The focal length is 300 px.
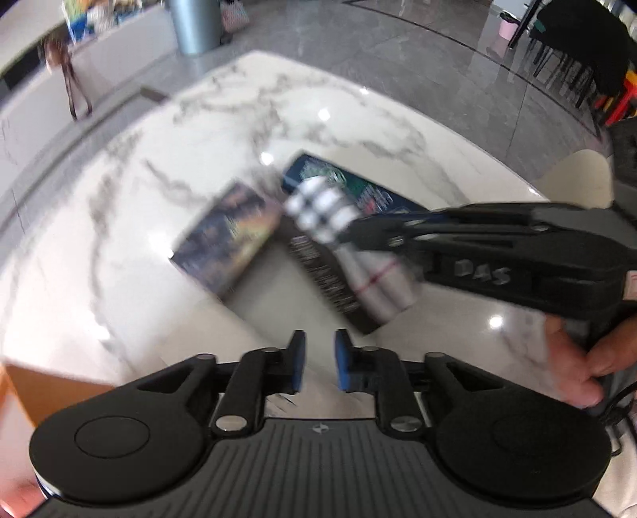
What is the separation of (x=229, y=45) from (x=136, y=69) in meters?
0.479

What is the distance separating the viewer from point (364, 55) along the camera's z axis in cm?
108.1

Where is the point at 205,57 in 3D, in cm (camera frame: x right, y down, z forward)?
(-53.6, -98.0, 106.9)

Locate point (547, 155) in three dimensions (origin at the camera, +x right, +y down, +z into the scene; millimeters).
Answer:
(934, -452, 883)

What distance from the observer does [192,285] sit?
0.201m

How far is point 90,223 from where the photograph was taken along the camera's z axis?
0.221 m

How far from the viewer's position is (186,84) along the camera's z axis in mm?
963

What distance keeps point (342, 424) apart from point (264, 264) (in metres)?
0.160

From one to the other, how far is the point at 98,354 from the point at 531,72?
2.393 metres

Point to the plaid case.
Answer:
(350, 247)

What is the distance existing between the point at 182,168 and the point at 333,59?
1.137 meters

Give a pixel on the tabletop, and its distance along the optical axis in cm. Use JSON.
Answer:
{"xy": [120, 255], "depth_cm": 20.9}

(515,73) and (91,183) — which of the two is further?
(515,73)

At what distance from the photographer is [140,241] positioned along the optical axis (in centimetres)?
21.5

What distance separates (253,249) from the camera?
0.189 m

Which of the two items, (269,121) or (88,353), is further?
(269,121)

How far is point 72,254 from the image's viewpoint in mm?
207

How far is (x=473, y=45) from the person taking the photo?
132.8 centimetres

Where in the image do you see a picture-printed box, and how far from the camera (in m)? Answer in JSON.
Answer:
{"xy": [231, 239], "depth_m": 0.191}
